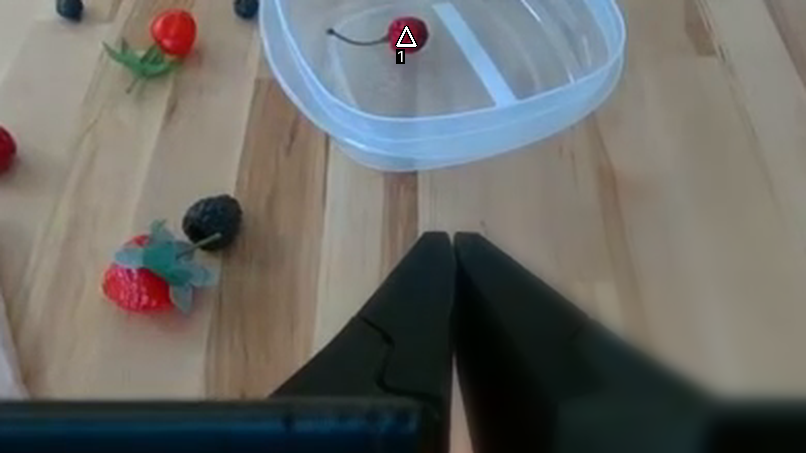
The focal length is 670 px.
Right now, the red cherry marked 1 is 277 mm from the gripper tips.
